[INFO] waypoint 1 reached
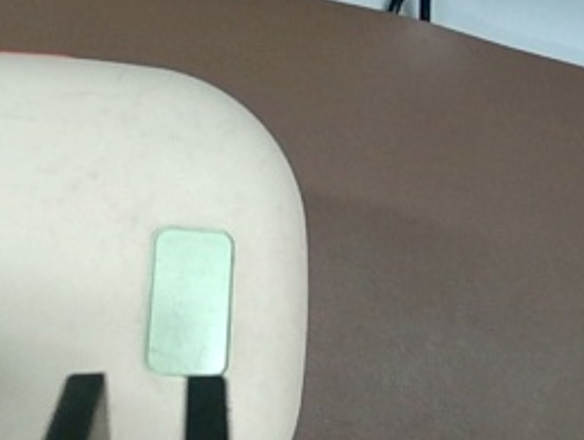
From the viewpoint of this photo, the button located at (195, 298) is 27.9 centimeters away.
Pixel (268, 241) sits 28.8 centimeters from the camera.
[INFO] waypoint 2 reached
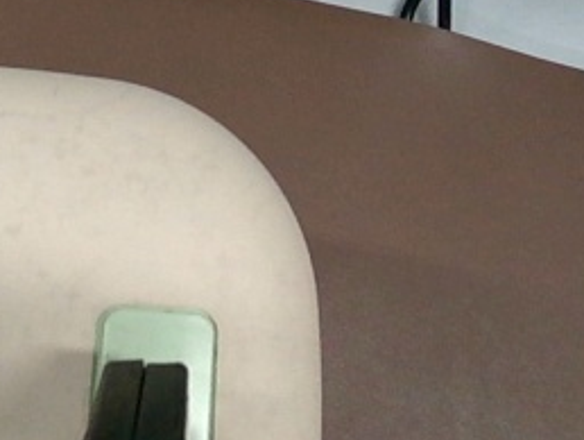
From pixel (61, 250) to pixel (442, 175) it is 24.4 centimeters.
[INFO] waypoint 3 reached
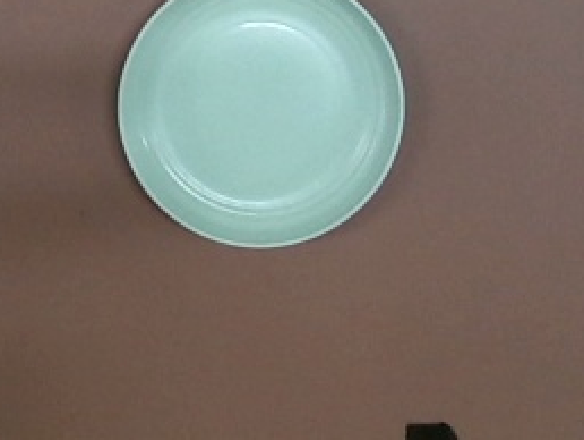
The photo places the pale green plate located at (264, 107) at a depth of 61.8 centimeters.
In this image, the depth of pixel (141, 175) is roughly 61.7 centimeters.
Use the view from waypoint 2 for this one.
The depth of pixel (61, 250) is 18.8 centimeters.
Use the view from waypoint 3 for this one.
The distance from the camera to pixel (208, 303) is 67.1 centimeters.
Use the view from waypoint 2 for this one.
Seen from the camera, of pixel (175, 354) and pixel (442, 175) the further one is pixel (442, 175).
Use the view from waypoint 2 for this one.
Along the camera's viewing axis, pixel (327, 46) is 39.9 centimeters out.
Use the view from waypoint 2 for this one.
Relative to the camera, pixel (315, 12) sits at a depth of 40.1 centimeters.
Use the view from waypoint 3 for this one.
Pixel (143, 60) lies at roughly 59.7 centimeters from the camera.
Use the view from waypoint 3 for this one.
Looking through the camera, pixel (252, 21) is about 60.0 centimeters away.
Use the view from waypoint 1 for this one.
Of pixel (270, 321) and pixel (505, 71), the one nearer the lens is pixel (270, 321).
